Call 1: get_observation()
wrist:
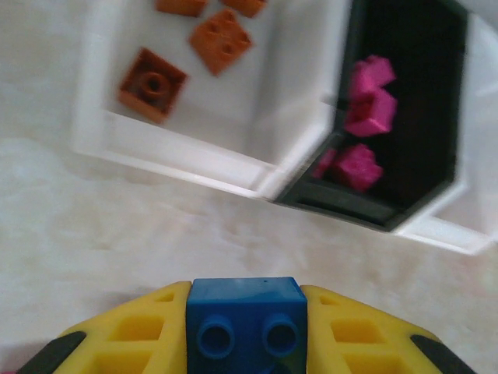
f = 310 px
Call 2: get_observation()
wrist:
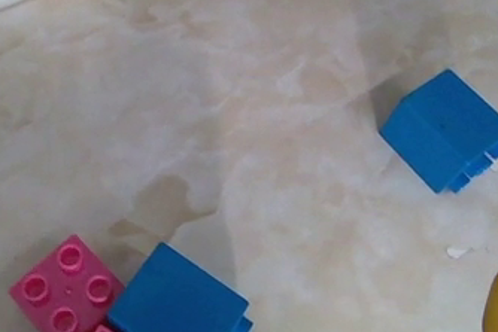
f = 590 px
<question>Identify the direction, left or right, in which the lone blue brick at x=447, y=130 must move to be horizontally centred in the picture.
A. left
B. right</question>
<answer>A</answer>
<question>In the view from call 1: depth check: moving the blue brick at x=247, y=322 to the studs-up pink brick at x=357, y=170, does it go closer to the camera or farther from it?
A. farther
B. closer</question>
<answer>A</answer>
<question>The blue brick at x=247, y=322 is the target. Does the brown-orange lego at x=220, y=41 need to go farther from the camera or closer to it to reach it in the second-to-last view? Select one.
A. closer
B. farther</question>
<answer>A</answer>
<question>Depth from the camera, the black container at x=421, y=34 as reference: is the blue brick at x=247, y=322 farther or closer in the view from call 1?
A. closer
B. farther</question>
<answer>A</answer>
